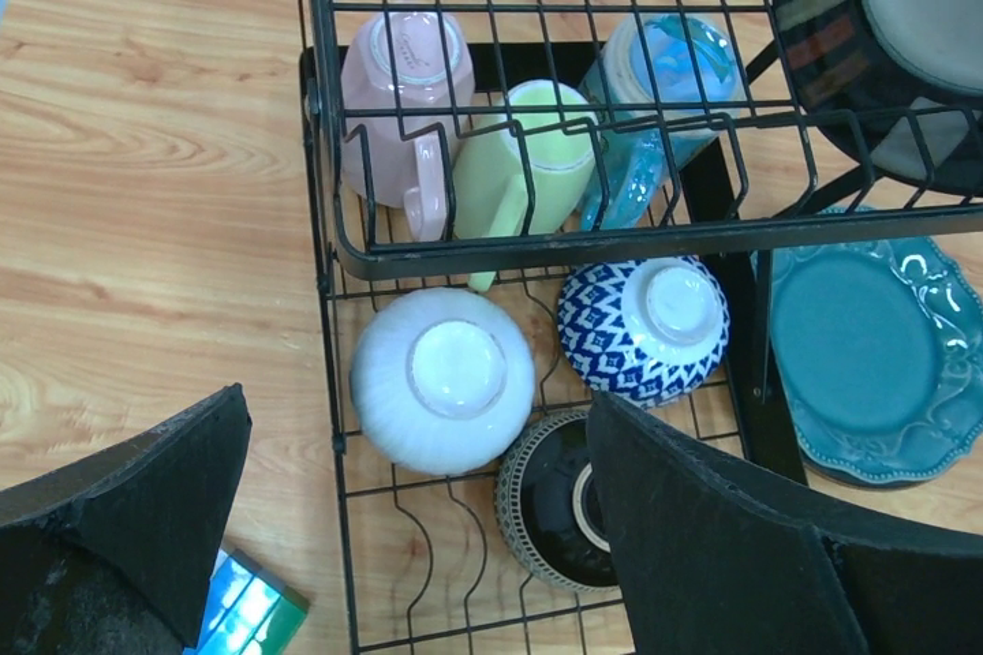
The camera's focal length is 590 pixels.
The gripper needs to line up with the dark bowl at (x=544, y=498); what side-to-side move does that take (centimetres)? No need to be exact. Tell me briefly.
From here, 7 cm to the right.
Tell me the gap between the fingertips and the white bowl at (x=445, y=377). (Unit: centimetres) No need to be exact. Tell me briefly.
roughly 17 cm
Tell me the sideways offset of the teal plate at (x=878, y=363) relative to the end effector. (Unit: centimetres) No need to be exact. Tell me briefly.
34 cm to the right to line up with the teal plate at (x=878, y=363).
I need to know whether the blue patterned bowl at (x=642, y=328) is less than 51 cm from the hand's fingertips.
yes
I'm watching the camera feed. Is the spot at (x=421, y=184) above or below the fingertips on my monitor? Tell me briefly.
In the image, the spot at (x=421, y=184) is above the fingertips.
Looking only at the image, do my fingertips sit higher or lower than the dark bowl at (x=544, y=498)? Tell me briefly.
In the image, the fingertips appear higher than the dark bowl at (x=544, y=498).
